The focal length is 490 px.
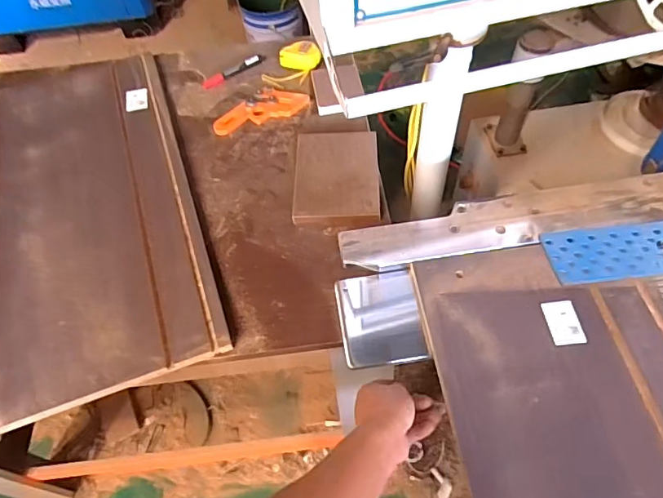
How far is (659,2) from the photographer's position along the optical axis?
0.60m

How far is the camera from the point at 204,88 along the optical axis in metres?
1.01

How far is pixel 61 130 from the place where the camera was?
94.1 cm

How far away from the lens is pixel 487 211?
74.3cm

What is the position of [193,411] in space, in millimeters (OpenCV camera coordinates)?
(-415, 491, 1472)

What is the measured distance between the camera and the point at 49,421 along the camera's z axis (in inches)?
56.33

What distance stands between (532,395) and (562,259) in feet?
0.59

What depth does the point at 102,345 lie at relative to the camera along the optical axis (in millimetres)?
663

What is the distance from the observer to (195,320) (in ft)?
2.25

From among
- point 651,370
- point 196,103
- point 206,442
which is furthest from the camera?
point 206,442

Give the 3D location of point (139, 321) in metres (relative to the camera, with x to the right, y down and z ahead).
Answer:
(-0.271, 0.102, 0.690)

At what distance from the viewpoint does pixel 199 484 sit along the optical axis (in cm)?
138.1

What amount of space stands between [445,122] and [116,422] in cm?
128.1

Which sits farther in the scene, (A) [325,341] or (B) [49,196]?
(B) [49,196]

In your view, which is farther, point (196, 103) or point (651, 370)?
point (196, 103)

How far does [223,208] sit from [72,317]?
0.28 metres

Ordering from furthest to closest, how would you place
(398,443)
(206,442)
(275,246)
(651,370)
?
(206,442) → (275,246) → (651,370) → (398,443)

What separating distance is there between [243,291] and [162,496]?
94.3 cm

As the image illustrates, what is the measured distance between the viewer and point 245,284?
0.73m

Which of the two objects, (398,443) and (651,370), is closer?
(398,443)

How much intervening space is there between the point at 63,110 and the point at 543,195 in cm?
90.8

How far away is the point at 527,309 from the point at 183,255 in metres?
0.51

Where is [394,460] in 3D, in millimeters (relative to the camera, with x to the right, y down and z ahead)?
(66, 220, 508)
